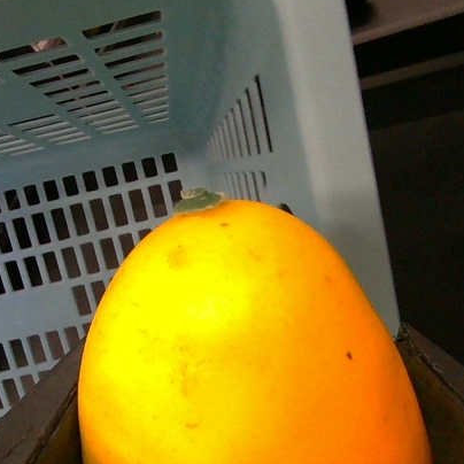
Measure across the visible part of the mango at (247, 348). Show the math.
Physical size ≈ 5.1 cm
Endpoints: (85, 348), (395, 348)
Size in the image = 395 - 85 = 310 px
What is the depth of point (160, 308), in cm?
6.9
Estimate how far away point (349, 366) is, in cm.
6.7
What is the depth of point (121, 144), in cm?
29.5
